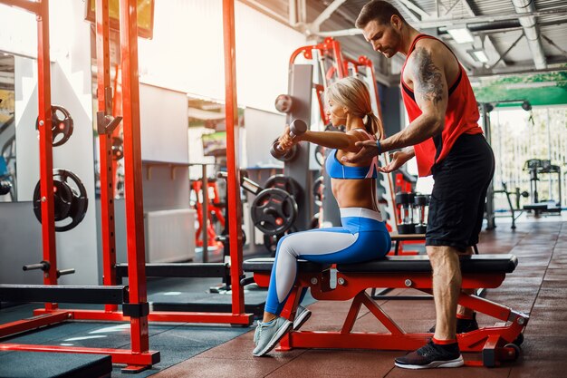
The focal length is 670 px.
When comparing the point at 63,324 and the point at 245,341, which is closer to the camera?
the point at 245,341

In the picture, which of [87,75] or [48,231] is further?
[87,75]

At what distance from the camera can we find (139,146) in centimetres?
299

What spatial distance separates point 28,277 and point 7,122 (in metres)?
1.16

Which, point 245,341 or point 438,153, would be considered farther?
point 245,341

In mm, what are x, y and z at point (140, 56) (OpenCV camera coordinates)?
(-1288, -1194, 6090)

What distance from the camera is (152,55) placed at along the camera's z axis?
247 inches

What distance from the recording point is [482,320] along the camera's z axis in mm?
3646

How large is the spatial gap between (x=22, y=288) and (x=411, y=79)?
2.22m

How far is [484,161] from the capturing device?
2.58 meters

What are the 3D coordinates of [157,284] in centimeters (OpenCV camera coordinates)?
(-111, 84, 593)

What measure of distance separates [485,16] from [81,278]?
257 inches

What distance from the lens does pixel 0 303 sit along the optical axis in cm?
479

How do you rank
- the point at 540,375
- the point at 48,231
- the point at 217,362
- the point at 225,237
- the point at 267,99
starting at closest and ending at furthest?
the point at 540,375 < the point at 217,362 < the point at 48,231 < the point at 225,237 < the point at 267,99

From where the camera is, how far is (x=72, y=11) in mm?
5309

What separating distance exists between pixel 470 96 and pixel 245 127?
18.9 ft

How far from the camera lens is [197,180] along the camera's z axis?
7.86 meters

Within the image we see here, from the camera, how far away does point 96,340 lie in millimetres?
3559

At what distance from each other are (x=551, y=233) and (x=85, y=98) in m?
7.07

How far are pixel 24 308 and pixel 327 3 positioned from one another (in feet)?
23.8

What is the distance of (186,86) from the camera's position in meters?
6.85

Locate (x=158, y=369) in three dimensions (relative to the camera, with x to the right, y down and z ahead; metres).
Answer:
(-0.53, 0.76, 2.86)

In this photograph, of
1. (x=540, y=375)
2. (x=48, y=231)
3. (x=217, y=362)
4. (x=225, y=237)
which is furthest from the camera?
(x=225, y=237)
